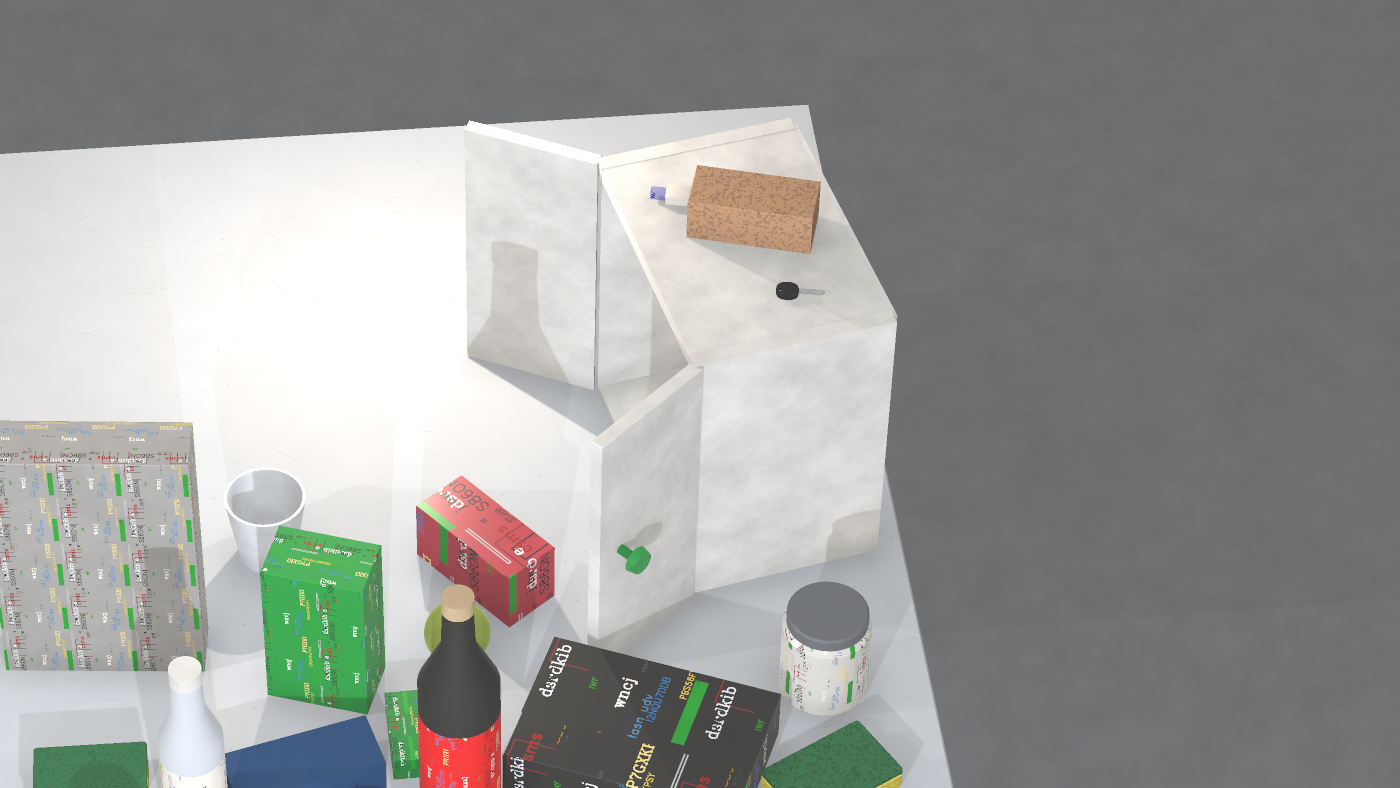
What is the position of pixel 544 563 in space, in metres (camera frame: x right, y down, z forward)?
(-0.151, 0.165, 4.229)

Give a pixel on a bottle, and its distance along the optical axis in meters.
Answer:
(459, 704), 3.923 meters

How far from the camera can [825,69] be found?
6.126 meters

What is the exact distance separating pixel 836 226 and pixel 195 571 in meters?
0.697

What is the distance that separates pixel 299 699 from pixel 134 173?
0.772 meters

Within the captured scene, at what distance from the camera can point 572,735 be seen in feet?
13.374

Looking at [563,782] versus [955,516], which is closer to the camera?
[563,782]

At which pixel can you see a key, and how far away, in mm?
(794, 291), 4126 mm

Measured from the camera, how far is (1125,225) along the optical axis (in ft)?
19.422

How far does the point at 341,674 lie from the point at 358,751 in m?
0.088

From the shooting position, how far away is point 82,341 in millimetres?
4504

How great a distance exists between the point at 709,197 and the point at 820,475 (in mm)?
297

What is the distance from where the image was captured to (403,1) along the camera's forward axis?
6.201m

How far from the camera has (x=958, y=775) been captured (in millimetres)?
5236

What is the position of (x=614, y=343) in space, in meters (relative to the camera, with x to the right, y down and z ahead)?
(-0.087, -0.051, 4.421)

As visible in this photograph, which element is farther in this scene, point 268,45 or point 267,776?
point 268,45

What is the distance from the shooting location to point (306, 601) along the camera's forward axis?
4.066 metres

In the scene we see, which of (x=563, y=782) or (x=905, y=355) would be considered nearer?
(x=563, y=782)

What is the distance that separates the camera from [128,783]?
4.054 meters
